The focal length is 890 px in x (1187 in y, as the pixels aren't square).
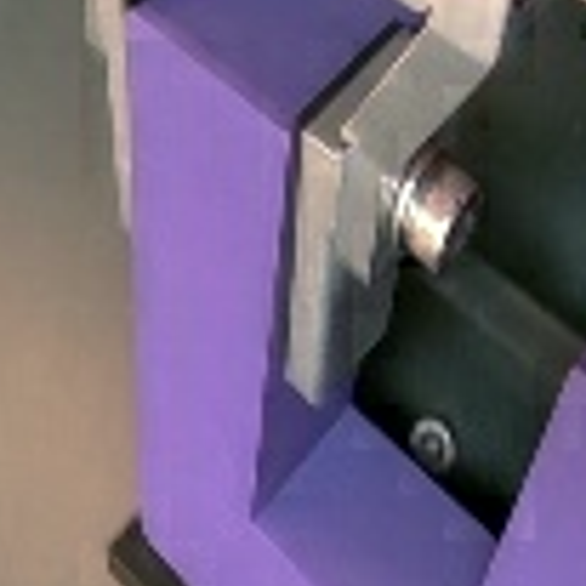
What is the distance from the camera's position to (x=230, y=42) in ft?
0.400

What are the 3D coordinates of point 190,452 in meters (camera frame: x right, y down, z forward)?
(-0.019, 0.023, 0.165)

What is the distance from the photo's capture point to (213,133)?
124 mm

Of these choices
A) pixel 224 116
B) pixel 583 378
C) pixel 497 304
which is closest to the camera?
pixel 583 378

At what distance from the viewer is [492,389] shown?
0.191 metres

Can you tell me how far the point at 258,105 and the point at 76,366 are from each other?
14.2 centimetres

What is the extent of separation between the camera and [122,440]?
23.7cm

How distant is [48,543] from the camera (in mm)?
247

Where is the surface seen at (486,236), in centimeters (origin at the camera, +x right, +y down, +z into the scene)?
(4.2, -0.9, 20.1)

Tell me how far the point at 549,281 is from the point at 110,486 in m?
0.119

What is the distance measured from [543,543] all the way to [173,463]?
8.0 cm

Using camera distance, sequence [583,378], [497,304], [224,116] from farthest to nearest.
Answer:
[497,304] → [224,116] → [583,378]

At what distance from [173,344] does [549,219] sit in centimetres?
8.8

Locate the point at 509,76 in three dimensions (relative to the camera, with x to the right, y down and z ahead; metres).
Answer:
(0.045, -0.034, 0.200)

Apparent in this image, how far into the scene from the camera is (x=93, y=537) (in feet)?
0.788

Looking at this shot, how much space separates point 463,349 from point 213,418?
0.210 ft

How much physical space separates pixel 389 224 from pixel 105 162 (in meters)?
0.144

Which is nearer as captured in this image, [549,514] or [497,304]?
[549,514]

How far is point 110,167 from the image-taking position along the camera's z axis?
24.1 centimetres

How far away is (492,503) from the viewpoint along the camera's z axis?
7.50 inches

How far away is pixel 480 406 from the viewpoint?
0.630 feet

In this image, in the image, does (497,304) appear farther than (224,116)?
Yes
